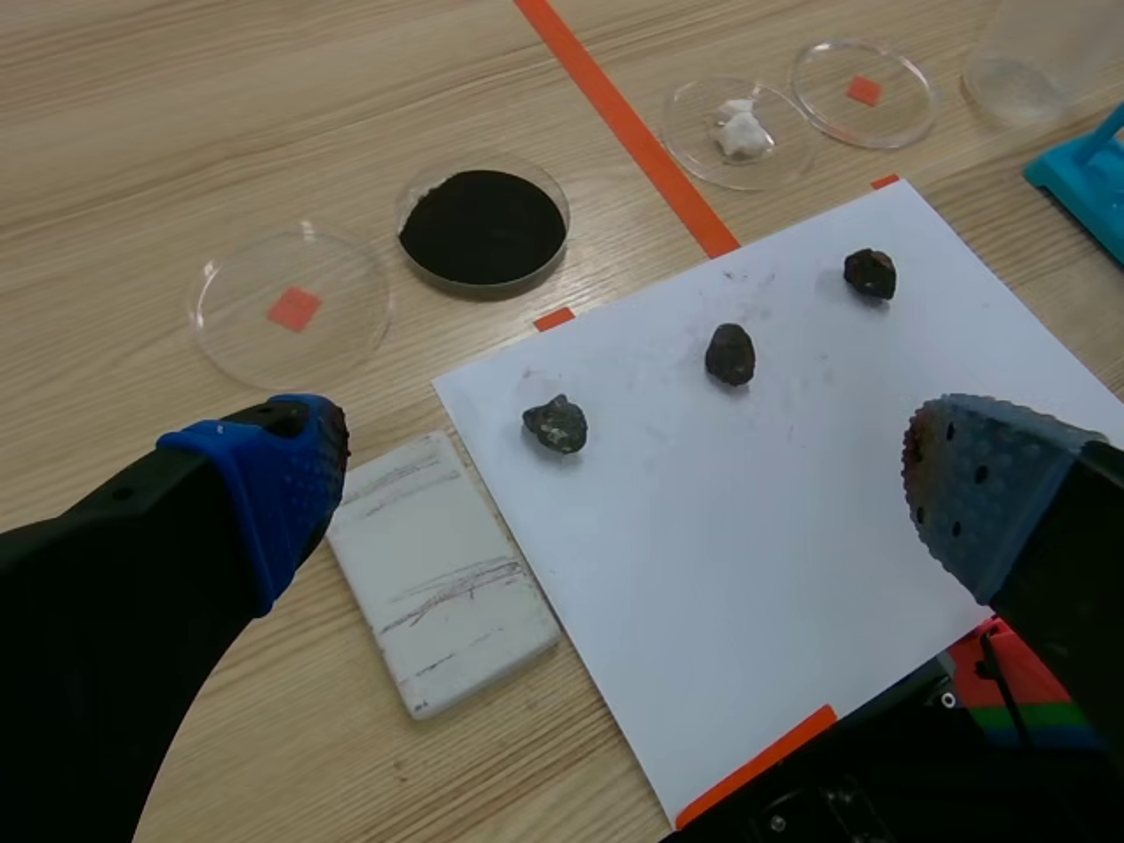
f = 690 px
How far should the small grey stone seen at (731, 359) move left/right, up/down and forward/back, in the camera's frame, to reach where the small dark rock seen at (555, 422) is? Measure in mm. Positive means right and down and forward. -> [-81, 30, -23]
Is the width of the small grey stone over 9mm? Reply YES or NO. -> YES.
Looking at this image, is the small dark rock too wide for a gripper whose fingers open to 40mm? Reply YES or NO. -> NO.
